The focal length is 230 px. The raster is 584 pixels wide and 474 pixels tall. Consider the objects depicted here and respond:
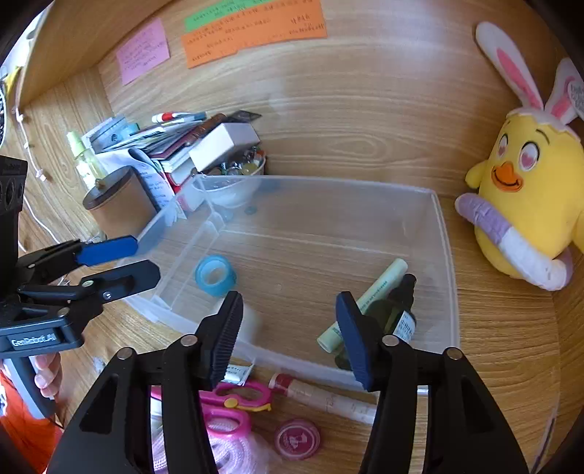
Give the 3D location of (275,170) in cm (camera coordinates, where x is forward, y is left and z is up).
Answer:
(33.6, 1.9, 11.0)

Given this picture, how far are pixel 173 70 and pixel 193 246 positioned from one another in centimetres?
28.7

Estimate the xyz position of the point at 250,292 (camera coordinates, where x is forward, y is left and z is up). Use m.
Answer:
(0.213, 0.036, -0.049)

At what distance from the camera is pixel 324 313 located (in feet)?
0.612

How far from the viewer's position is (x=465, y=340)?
13.6 centimetres

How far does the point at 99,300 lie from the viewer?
0.285ft

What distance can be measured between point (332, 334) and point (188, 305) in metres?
0.148

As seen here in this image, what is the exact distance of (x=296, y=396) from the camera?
0.427ft

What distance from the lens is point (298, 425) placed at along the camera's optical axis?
0.379 ft

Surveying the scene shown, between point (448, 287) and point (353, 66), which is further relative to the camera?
point (353, 66)

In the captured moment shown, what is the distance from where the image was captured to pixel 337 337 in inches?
6.09

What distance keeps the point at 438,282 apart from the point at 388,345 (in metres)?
0.087

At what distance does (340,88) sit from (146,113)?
0.357 metres

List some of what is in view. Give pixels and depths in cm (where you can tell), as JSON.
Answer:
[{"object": "wooden desk", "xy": [365, 120], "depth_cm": 24.0}, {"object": "pale green tube", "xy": [369, 297], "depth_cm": 16.8}, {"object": "dark green bottle", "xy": [396, 314], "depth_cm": 13.5}, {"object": "yellow plush chick", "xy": [529, 204]}]

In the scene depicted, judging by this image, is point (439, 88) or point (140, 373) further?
point (439, 88)

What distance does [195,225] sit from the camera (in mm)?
256

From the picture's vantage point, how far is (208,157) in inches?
10.46
